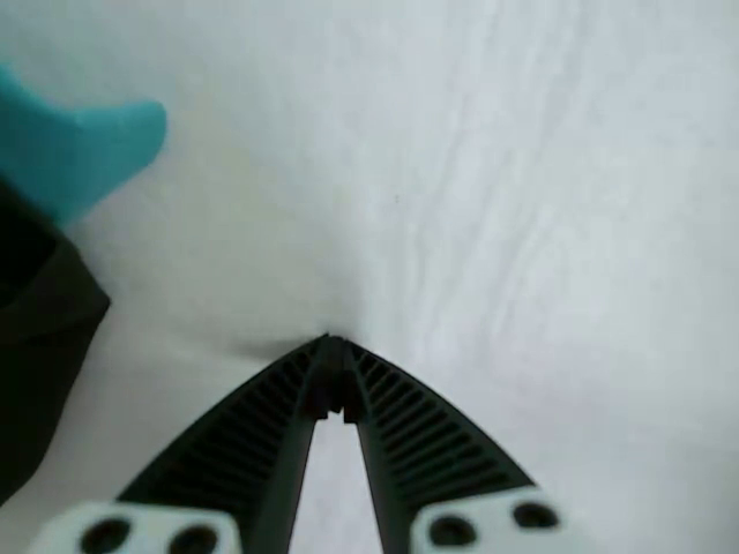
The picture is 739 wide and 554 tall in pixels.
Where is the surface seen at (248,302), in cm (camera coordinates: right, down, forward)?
(-2.9, 0.6, 12.5)

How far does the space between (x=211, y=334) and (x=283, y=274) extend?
25mm

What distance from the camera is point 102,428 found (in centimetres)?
14.0

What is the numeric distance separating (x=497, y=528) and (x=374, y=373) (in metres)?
0.044

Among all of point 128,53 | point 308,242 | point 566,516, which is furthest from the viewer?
point 308,242

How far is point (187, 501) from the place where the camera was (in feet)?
0.267

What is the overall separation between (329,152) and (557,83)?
46 millimetres

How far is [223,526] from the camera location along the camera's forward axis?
7.3 centimetres

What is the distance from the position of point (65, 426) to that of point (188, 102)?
0.094 m

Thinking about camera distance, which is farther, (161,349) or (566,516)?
(161,349)

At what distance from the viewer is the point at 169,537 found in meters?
0.071

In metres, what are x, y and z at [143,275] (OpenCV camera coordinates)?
(-0.052, -0.001, 0.120)

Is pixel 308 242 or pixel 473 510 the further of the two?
pixel 308 242

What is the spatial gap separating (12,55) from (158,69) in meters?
0.027

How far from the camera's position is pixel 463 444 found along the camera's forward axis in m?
0.093

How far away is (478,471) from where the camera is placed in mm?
88

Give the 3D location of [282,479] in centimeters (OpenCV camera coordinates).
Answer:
(-1.5, 3.5, 9.1)

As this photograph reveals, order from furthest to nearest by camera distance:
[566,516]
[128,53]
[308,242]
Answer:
[308,242] > [128,53] > [566,516]

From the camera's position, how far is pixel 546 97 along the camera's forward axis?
103 millimetres

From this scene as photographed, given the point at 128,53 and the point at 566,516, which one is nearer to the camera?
the point at 566,516

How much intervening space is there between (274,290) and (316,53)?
53 millimetres

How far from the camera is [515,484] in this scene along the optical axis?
85mm

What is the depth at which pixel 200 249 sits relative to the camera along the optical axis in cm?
11.7
